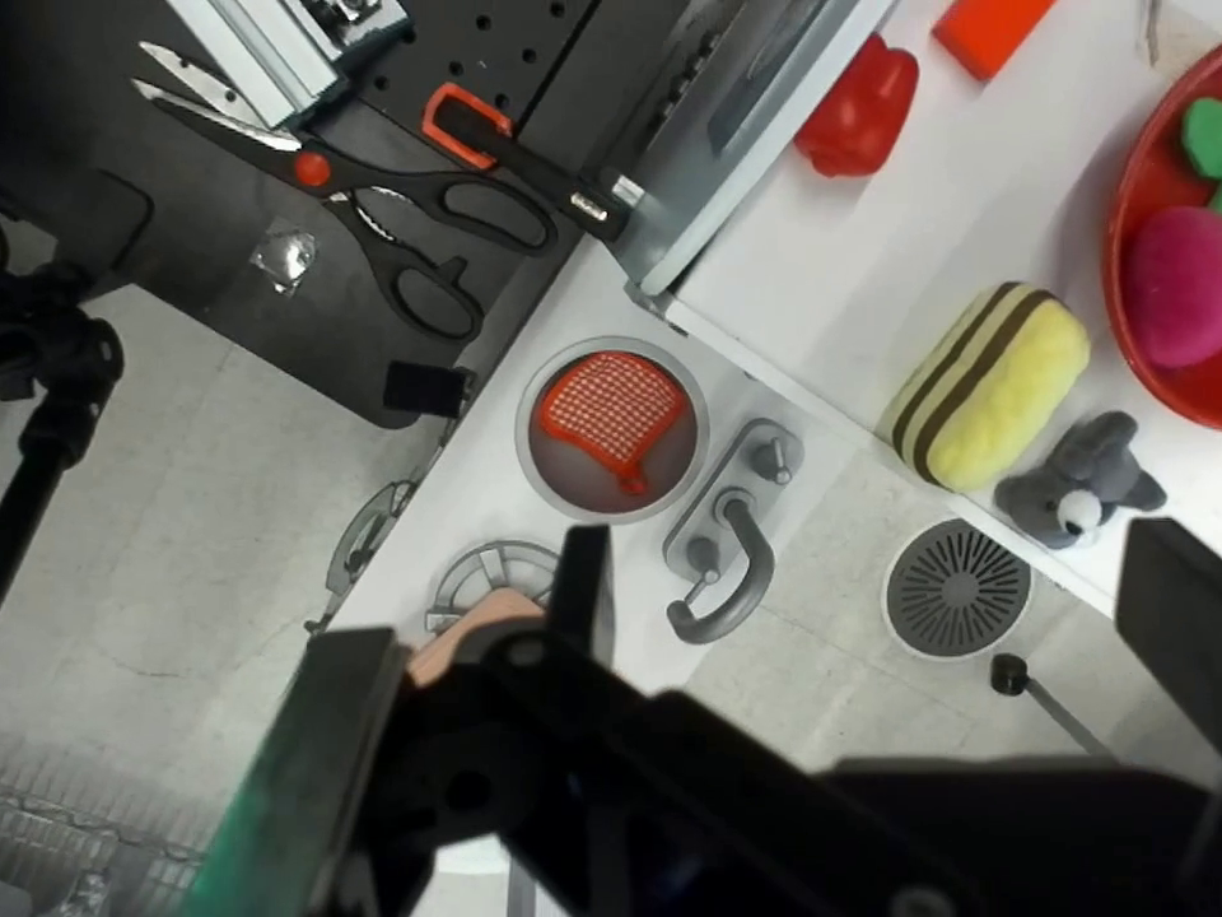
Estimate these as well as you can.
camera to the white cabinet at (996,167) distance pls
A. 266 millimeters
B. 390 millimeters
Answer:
B
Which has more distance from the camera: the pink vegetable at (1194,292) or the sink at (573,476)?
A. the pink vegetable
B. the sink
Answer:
B
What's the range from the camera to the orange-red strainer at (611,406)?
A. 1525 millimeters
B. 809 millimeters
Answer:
B
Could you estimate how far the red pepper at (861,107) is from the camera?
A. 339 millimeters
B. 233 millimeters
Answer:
A
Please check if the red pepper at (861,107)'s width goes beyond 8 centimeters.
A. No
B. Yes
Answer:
A
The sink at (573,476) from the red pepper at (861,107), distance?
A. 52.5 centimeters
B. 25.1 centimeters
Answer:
A
